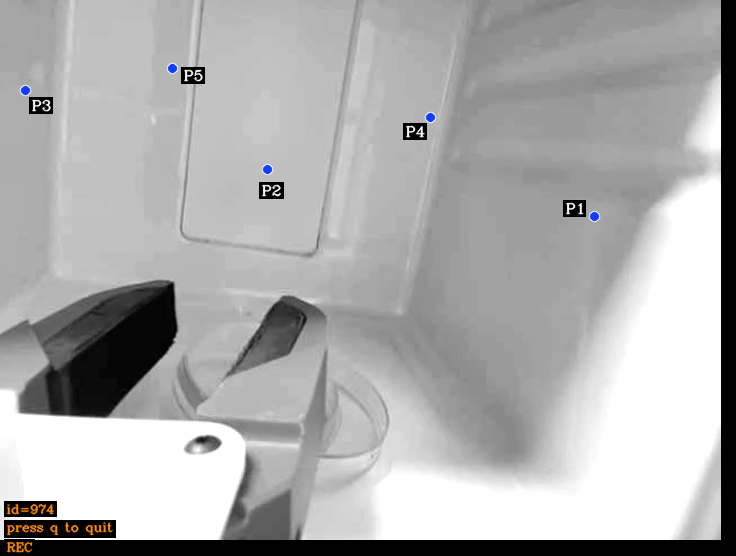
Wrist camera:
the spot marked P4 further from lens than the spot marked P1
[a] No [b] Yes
b
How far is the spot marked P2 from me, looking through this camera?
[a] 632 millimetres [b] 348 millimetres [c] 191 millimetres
b
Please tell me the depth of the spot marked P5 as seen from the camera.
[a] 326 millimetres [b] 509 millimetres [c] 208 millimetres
a
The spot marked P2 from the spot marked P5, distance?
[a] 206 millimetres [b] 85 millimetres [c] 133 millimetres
b
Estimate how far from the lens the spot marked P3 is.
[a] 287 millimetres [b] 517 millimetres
a
